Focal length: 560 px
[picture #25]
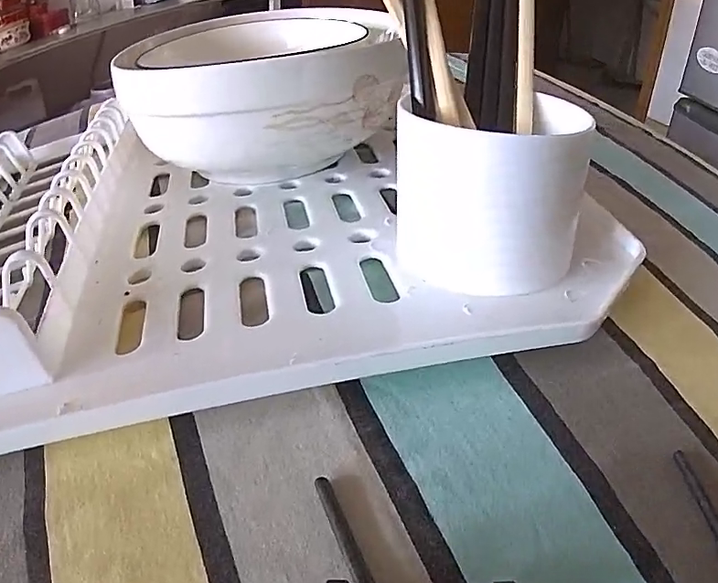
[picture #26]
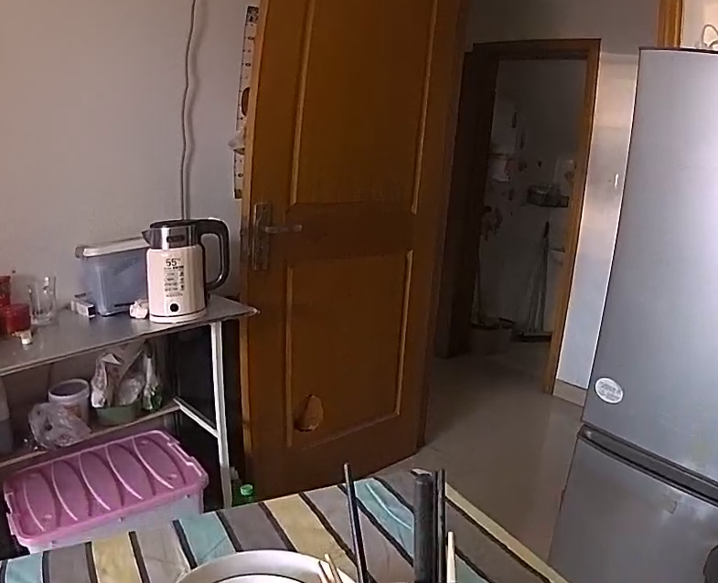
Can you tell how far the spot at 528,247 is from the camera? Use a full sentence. The camera sees the spot at 528,247 at a depth of 394.4 cm.
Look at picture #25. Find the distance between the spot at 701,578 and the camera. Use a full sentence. From the lens, the spot at 701,578 is about 11.5 cm away.
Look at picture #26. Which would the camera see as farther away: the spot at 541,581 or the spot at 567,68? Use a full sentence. Of the spot at 541,581 and the spot at 567,68, the one with the larger depth is the spot at 567,68.
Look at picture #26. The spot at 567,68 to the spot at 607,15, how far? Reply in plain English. Straight-line distance, the spot at 567,68 to the spot at 607,15: 49.8 cm.
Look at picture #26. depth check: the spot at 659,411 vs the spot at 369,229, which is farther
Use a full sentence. Checking the spot at 659,411 against the spot at 369,229, the farther from the camera turns out to be the spot at 369,229.
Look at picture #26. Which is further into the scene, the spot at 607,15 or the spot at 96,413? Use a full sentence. Of the spot at 607,15 and the spot at 96,413, the camera is farther from the spot at 607,15.
